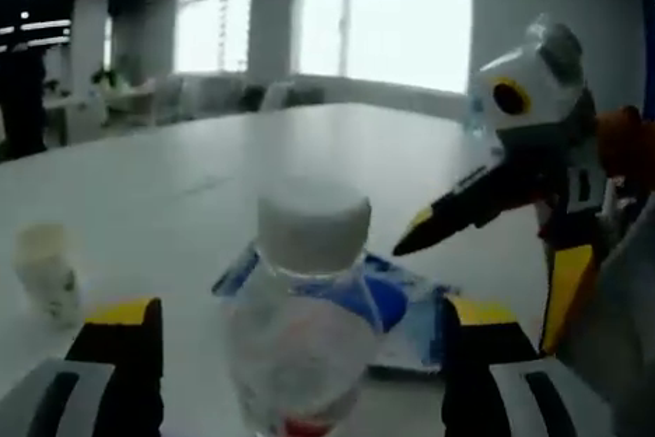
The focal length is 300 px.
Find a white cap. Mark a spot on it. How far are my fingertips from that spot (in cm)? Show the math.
Where the fingertips would meet: pixel (293, 290), depth ≈ 12.4 cm
White cap: pixel (312, 219), depth ≈ 7.2 cm
Ahead = object depth - fingertip depth = 7.2 - 12.4 = -5.2 cm
Right of the fingertips ≈ 0.6 cm
Down from the fingertips ≈ -4.0 cm
Total distance = √(ahead² + right² + down²) = √((-5.2)² + 0.6² + (-4.0)²) = 6.6 cm
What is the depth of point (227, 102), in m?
2.59
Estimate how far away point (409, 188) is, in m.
0.56
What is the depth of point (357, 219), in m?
0.08
